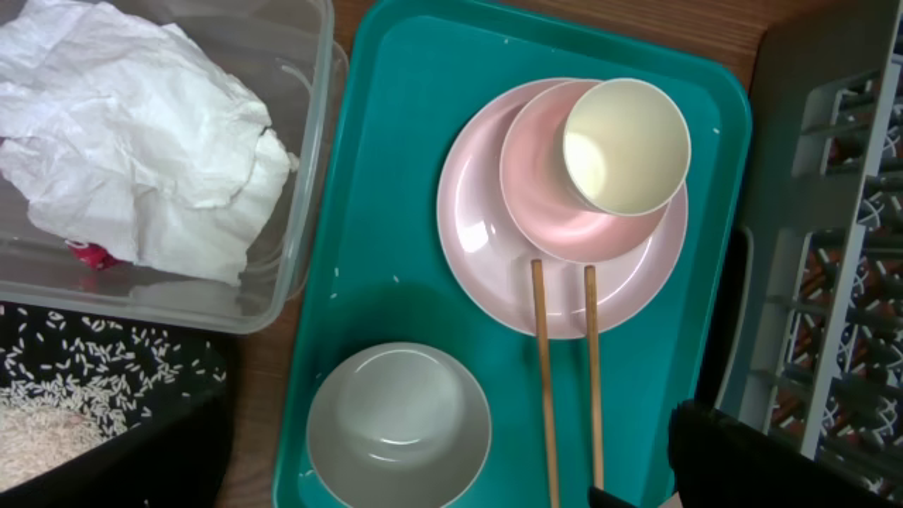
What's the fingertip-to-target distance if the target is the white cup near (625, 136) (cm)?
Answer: 25.0 cm
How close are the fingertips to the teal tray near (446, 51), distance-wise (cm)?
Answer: 30.0 cm
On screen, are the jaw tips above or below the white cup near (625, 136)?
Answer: below
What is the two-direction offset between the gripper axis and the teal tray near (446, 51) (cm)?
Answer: 0.5 cm to the left, then 5.9 cm up
